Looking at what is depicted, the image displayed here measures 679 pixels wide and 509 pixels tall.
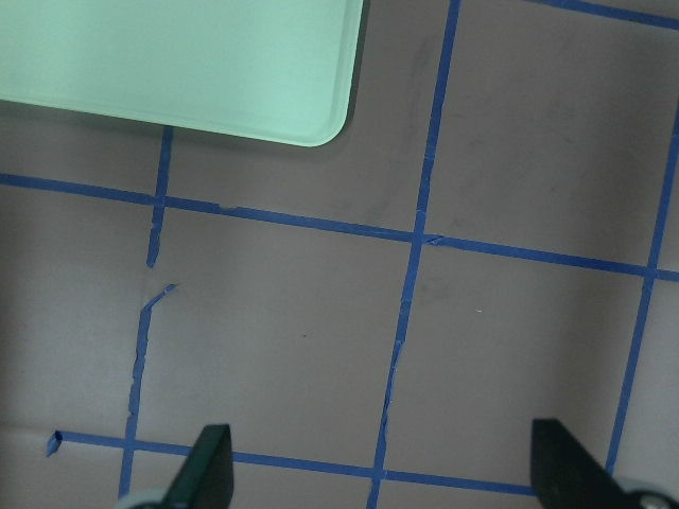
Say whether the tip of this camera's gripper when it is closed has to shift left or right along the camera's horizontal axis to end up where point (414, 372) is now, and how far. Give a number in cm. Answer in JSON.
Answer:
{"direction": "right", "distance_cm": 6.0}

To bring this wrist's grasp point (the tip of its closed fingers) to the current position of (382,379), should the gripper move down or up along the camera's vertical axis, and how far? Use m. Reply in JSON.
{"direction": "down", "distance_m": 0.063}

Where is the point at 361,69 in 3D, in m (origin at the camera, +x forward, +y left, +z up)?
(0.457, -0.019, 0.173)

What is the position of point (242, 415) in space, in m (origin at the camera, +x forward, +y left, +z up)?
(0.481, 0.096, -0.155)

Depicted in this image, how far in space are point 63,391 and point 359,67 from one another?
0.417 meters

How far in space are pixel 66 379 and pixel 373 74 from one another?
410 mm

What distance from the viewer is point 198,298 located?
46.9 centimetres

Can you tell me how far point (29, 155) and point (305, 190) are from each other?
255 millimetres

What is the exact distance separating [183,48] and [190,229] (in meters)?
0.165

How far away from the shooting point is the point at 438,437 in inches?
19.37

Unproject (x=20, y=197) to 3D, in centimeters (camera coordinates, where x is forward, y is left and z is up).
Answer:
(45.4, 29.6, 5.4)

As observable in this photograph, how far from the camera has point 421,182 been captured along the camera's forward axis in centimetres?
46.9

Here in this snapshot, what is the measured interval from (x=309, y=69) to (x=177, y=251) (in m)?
0.209

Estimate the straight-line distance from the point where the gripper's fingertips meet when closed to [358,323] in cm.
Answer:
31.8

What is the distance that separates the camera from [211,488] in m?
0.124

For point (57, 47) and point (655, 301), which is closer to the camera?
point (57, 47)

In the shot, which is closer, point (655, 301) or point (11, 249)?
point (11, 249)

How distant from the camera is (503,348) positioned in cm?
48.7

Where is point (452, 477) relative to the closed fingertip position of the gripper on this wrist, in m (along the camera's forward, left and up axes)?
(0.336, -0.100, -0.166)

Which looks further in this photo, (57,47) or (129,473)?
(129,473)

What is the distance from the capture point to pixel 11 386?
46.8 centimetres

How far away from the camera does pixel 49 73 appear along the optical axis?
443 millimetres

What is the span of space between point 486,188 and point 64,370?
440 millimetres

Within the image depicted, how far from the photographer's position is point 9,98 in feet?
1.434

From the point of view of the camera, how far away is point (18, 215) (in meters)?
0.455
